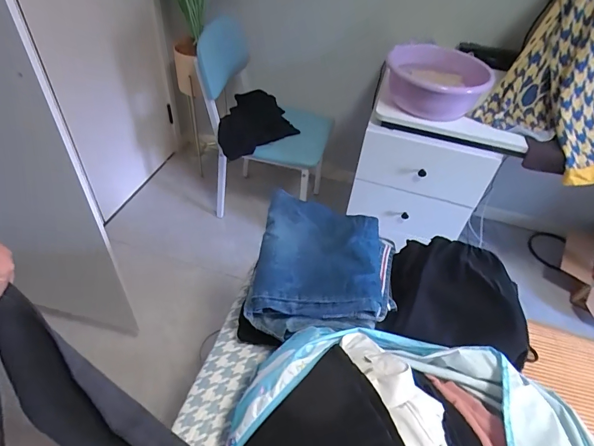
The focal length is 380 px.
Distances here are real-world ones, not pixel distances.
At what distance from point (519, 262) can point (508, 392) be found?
4.332 ft

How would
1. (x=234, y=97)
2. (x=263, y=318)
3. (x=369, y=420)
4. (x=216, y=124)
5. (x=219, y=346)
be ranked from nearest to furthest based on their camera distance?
(x=369, y=420), (x=263, y=318), (x=219, y=346), (x=216, y=124), (x=234, y=97)

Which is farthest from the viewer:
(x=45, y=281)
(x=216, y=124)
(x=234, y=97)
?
(x=234, y=97)

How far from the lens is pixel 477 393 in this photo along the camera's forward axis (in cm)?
63.1

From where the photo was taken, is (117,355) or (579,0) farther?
(117,355)

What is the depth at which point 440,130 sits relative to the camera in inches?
43.10

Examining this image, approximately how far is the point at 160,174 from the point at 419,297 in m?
1.540

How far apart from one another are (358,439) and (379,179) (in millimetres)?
849

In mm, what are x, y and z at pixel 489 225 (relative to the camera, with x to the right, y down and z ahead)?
(913, 13, 1801)

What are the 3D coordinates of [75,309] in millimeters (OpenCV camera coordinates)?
(-750, 295, 1290)

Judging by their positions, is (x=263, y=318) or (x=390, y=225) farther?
(x=390, y=225)

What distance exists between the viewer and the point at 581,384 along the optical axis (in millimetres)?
826

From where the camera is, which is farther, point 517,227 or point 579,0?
point 517,227

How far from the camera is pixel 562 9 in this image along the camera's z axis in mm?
1094

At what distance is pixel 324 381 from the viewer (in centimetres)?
61.9

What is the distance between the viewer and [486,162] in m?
1.093

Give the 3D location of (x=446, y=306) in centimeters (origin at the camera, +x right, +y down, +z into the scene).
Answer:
(27.7, 15.6, 70.7)

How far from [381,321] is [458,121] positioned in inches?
27.41

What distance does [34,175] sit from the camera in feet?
2.831

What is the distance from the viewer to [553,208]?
1690 mm

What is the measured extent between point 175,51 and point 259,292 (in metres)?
1.284

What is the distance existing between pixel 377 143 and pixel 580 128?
1.814 ft

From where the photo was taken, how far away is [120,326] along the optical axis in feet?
4.323
